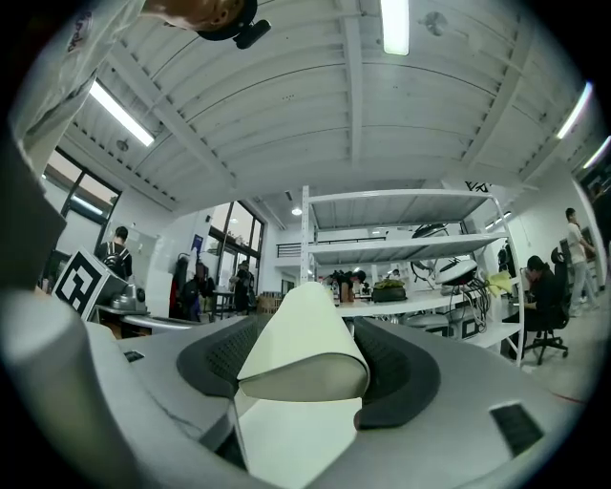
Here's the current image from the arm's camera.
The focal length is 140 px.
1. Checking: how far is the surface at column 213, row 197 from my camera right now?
230 cm
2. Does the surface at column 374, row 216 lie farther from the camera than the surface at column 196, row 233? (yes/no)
No
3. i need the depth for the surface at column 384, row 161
169 cm
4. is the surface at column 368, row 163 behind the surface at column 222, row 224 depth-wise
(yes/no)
No
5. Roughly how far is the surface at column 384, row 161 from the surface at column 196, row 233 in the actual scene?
424 cm
